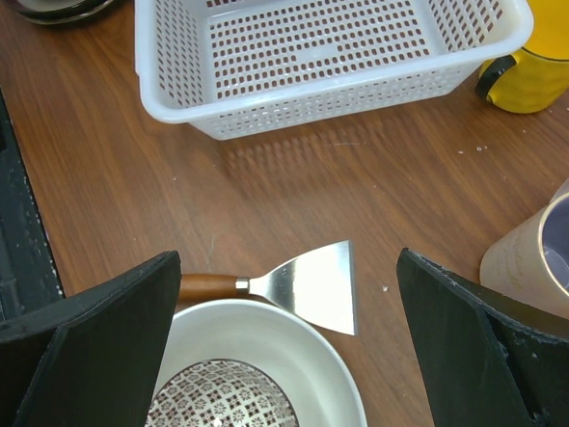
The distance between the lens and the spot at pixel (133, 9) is 53 centimetres.
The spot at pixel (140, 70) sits 35 centimetres from the camera.
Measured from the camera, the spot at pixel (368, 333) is 34 centimetres away.
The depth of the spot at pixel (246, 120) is 37 centimetres.
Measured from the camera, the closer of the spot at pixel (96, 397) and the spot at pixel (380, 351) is the spot at pixel (96, 397).
